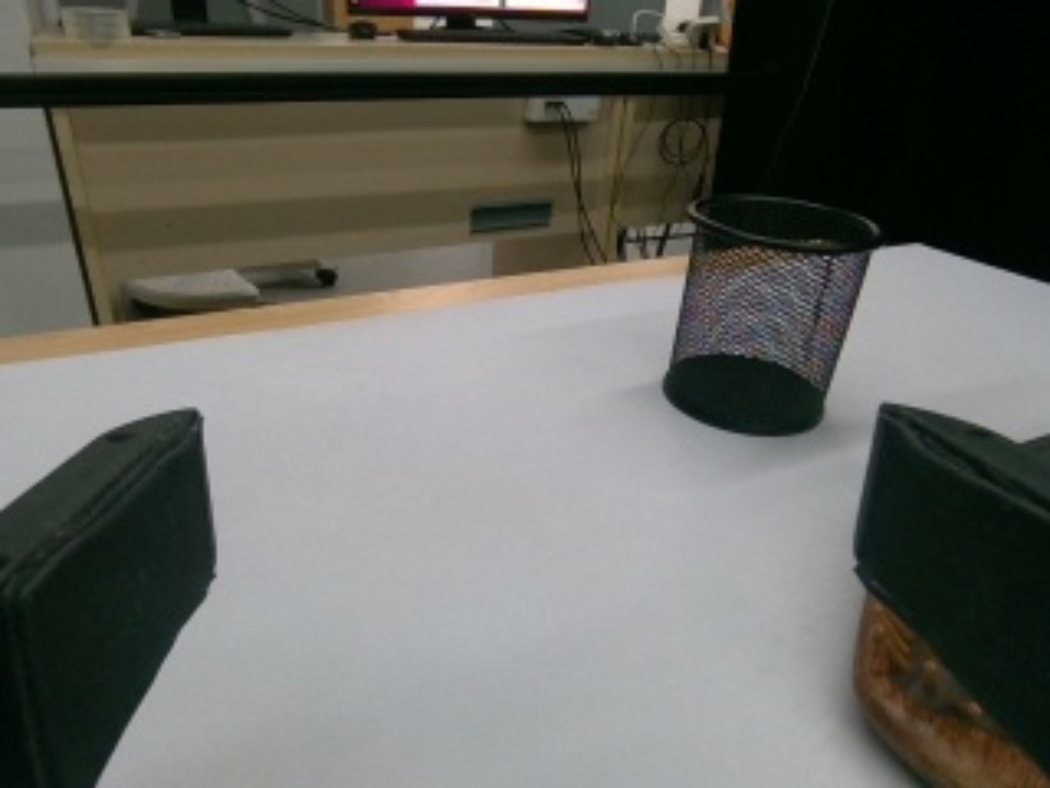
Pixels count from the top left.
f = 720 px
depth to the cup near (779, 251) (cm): 30.9
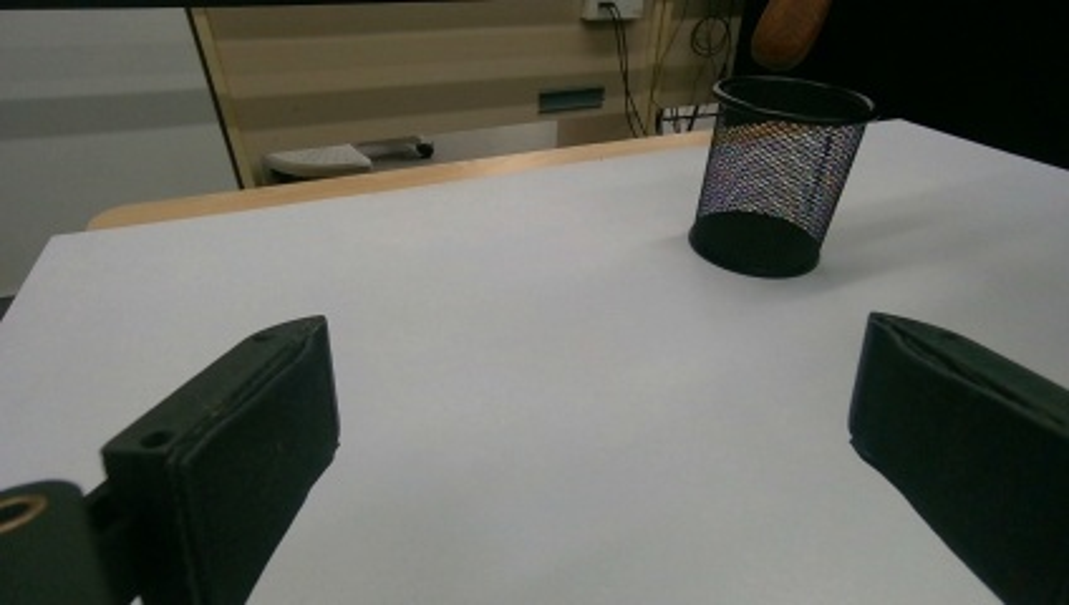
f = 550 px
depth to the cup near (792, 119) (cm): 28.0
